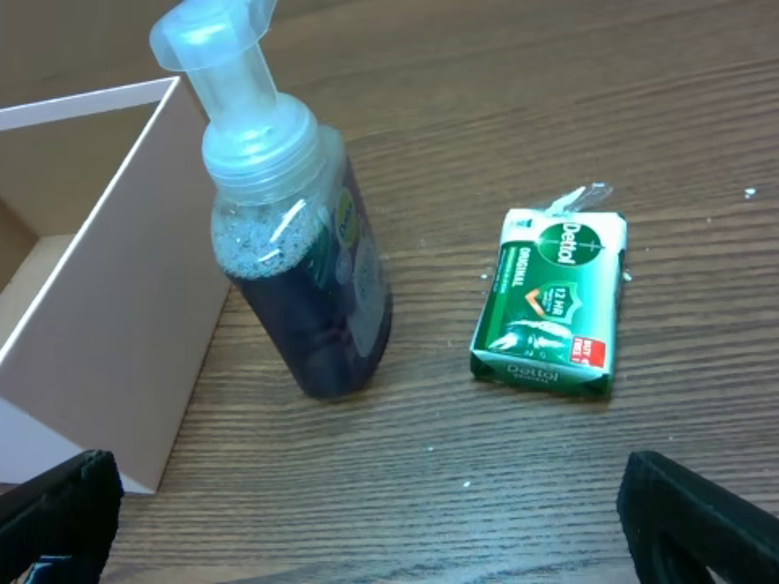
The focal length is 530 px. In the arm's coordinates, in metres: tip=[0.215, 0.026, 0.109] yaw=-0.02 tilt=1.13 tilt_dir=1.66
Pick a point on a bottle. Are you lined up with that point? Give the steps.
Bottle: at (294, 244)
Where the gripper would land if lowered straight down: below the image
Error right in the image: about -0.031 m
Error up in the image: about 0.094 m
Image right, in the arm's axes = (cos(yaw), sin(yaw)) = (cos(-0.02), sin(-0.02)) = (1.000, -0.020)
Image up, in the arm's axes = (-sin(yaw), cos(yaw)) = (0.020, 1.000)
Move = error right * image right + error up * image up = -0.031 * (1.000, -0.020) + 0.094 * (0.020, 1.000) = (-0.029, 0.095) m
Goal = tip + move = (0.215, 0.026) + (-0.029, 0.095) = (0.186, 0.121) m
Distance to move = sqrt((-0.029)^2 + 0.095^2) = 0.099 m
Lined up (within 0.02 m)? 0.099 >= 0.02, so no
